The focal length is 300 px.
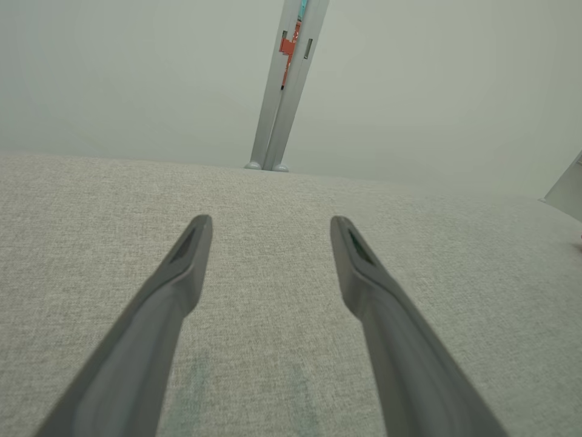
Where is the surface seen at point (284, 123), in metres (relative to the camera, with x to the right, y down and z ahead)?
(-0.014, -0.202, 0.623)

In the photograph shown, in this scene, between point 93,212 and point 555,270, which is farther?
point 555,270

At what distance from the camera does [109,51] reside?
17.59 inches

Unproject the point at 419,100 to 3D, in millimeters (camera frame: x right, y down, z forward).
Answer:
(291, -269, 690)

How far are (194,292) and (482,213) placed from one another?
432 mm

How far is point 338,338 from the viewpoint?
174mm

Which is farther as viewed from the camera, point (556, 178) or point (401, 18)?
point (556, 178)

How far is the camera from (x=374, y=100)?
656 mm

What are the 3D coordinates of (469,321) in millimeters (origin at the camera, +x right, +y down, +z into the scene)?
(124, 71, 219)

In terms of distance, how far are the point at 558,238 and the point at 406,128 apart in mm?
402

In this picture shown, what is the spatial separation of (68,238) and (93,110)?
17.19 inches

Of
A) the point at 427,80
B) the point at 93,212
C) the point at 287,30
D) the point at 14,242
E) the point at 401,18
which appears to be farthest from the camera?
the point at 427,80

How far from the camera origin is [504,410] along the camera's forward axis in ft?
0.558

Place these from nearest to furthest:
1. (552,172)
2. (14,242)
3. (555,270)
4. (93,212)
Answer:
(14,242) < (93,212) < (555,270) < (552,172)

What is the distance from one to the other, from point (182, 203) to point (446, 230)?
0.269 meters

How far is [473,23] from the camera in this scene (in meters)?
0.618

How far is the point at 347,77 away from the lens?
606 millimetres

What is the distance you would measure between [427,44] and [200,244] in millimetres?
711

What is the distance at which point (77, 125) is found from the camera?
19.49 inches

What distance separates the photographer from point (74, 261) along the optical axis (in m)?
0.161

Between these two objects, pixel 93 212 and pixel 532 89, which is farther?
pixel 532 89

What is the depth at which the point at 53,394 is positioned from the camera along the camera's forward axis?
11.0 centimetres

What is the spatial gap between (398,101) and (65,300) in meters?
0.709
